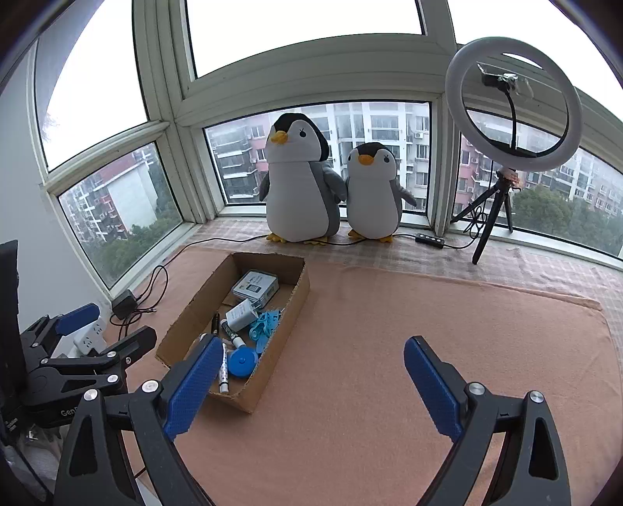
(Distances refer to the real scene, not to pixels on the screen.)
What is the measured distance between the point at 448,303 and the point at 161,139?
2.828 ft

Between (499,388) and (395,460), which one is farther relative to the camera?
(499,388)

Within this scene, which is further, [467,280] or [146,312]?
[146,312]

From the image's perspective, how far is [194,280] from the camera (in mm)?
522

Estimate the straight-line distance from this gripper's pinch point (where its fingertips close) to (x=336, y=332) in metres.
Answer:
0.25

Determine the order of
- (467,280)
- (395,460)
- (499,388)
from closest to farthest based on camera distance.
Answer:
1. (395,460)
2. (499,388)
3. (467,280)

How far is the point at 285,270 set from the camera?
1.468 ft

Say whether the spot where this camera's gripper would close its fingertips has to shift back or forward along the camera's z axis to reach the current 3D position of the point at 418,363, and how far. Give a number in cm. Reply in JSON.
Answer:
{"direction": "back", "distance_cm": 3.7}

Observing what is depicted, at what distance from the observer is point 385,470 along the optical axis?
0.20 m

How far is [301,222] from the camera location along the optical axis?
0.53 m

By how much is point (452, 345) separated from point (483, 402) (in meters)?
0.31

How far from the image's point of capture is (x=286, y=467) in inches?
8.62

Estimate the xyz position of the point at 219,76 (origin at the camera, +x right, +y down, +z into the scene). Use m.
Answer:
(-0.238, -0.495, 0.433)

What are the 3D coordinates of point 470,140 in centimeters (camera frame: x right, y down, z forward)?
(28.7, -23.6, 32.1)

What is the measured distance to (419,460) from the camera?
19.9 cm

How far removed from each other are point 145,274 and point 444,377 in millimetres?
729

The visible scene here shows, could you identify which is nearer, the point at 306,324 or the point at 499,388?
the point at 499,388

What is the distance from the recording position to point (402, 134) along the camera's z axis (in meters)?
0.46

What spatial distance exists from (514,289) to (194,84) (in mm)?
928

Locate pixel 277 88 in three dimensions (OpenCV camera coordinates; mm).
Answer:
(-79, -407, 424)

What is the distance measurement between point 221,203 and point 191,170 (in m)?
0.16

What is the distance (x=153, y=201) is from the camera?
2.019 feet

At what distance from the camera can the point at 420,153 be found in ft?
1.55

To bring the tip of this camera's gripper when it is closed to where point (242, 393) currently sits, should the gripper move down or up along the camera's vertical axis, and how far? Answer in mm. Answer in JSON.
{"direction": "down", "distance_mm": 109}

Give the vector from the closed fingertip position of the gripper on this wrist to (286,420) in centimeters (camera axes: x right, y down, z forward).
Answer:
(-3.5, 16.1, 14.0)

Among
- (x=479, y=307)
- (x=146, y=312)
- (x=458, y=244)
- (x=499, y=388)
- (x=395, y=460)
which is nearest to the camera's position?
(x=395, y=460)

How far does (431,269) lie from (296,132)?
0.39 metres
